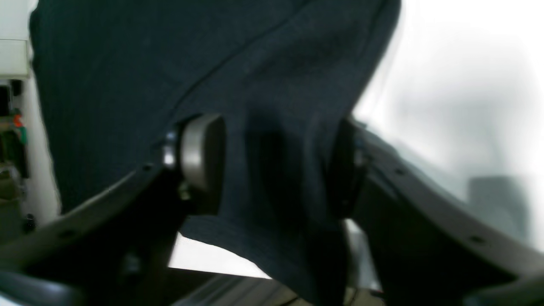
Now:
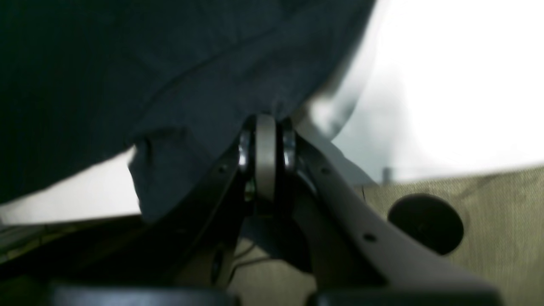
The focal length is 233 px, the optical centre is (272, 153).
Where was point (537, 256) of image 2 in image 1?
out of view
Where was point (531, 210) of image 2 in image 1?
out of view
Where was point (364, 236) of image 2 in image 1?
on the gripper
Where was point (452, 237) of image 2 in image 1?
out of view
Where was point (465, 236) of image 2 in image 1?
out of view
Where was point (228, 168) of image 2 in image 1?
on the gripper
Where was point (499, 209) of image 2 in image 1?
out of view
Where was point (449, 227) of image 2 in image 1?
out of view
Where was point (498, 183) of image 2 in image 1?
out of view
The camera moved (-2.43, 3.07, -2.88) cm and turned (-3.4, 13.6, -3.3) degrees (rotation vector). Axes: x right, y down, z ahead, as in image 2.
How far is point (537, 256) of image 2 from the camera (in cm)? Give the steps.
In image 1: out of view, so can't triangulate
Depth ≈ 68.2 cm
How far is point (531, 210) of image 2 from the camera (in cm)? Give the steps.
In image 1: out of view, so can't triangulate
Depth ≈ 66.7 cm
